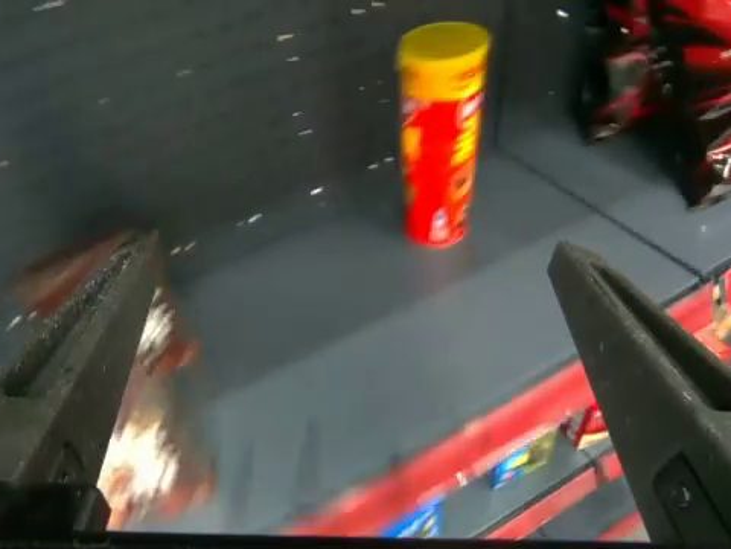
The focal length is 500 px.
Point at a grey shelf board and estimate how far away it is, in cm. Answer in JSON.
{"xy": [375, 336], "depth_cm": 45.4}
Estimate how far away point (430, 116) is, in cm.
41.4
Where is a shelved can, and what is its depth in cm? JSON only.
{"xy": [443, 51], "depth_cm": 38.1}
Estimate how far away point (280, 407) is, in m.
0.417
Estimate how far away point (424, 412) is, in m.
0.397
